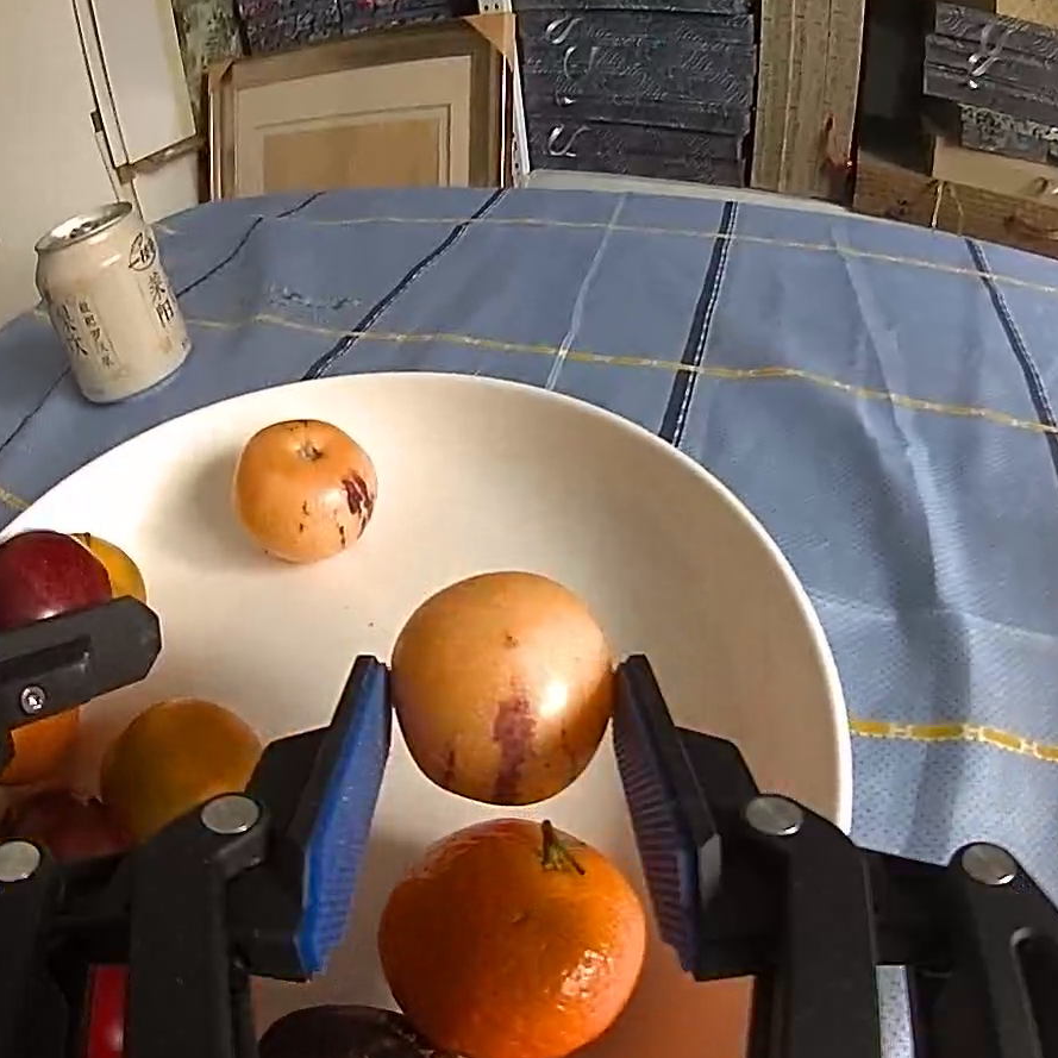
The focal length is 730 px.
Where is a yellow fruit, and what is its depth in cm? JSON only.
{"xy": [505, 687], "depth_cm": 10.5}
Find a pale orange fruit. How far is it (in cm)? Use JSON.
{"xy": [305, 490], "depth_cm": 20.1}
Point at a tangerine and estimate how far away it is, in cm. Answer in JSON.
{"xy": [513, 943], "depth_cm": 9.6}
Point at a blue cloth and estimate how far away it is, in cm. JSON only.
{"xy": [927, 333], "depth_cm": 30.4}
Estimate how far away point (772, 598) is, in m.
0.159
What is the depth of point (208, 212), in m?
0.560
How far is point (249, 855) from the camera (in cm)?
7.0
